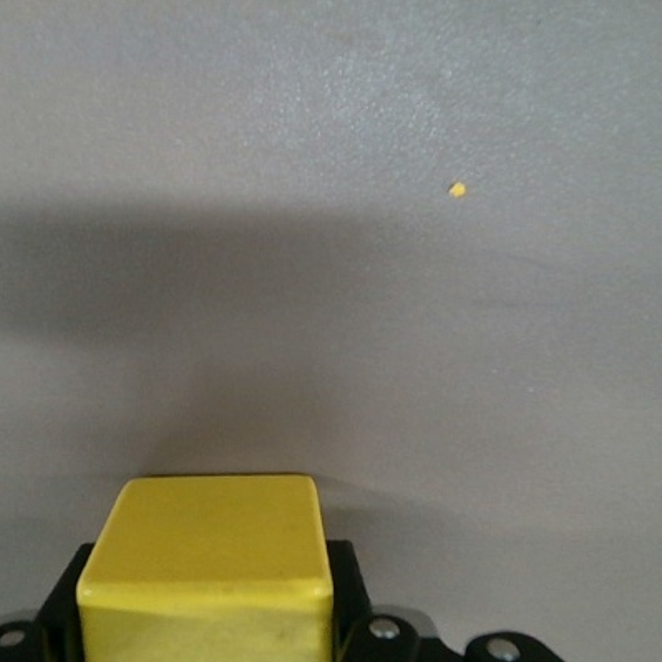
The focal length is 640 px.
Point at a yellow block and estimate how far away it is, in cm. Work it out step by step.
Position in the image: (204, 589)
Endpoints: (78, 604), (331, 604)
Apparent span = 331 - 78 = 253 px
Real span ≈ 4.6 cm
Depth = focal length × real span / apparent span = 640 × 4.6 / 253 = 11.6 cm
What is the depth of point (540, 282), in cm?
14.3
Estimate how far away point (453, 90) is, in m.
0.134
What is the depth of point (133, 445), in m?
0.155
